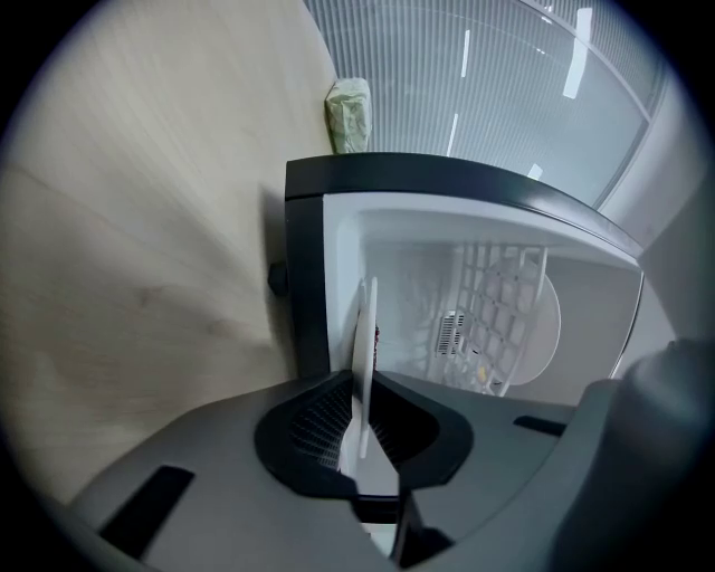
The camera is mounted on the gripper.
Input: What depth does the camera see the surface at [211, 292] at in centimeters?
Output: 6 centimeters
Input: Out of the surface at [321, 167] and the surface at [308, 329], which is closer in?
Output: The surface at [321, 167]
Input: Distance of the surface at [317, 139] from camera < 43 centimeters?
Output: Yes
Input: Camera distance of the surface at [380, 431] in centimeters?
Output: 8 centimeters
